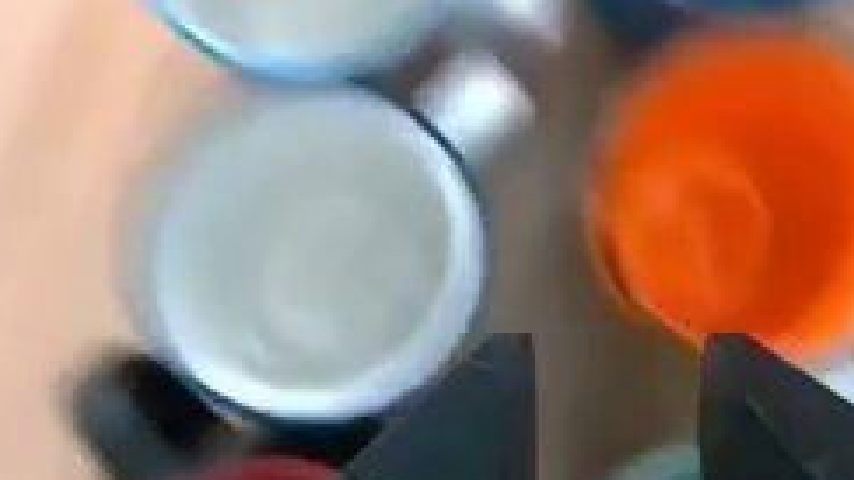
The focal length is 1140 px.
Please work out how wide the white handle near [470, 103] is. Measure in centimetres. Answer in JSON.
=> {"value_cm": 2.6}
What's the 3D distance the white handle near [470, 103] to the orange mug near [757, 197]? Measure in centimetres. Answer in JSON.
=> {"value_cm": 7.6}
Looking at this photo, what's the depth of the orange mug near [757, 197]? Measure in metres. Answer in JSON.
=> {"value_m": 0.285}
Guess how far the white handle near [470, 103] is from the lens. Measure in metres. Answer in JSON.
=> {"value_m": 0.287}
